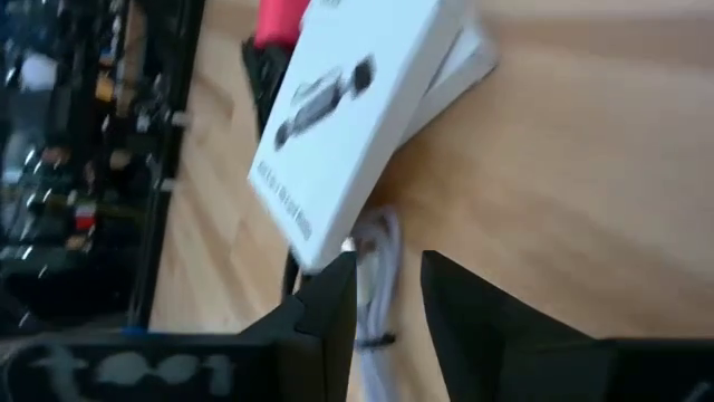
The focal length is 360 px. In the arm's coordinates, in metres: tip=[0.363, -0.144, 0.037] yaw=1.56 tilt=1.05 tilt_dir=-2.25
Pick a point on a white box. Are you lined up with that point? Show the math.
White box: at (368, 56)
Spot straight below the gripper: (479, 270)
Offset right in the image ~ -0.015 m
Offset up in the image ~ 0.082 m
Image right, in the arm's axes = (cos(yaw), sin(yaw)) = (cos(1.56), sin(1.56)) = (0.011, 1.000)
Image up, in the arm's axes = (-sin(yaw), cos(yaw)) = (-1.000, 0.011)
Move = offset right * image right + offset up * image up = -0.015 * (0.011, 1.000) + 0.082 * (-1.000, 0.011) = (-0.082, -0.014) m
New position = tip + move = (0.363, -0.144) + (-0.082, -0.014) = (0.281, -0.158) m
Distance to move = sqrt((-0.082)**2 + (-0.014)**2) = 0.083 m
Lined up (within 0.02 m)? 0.083 >= 0.02, so no
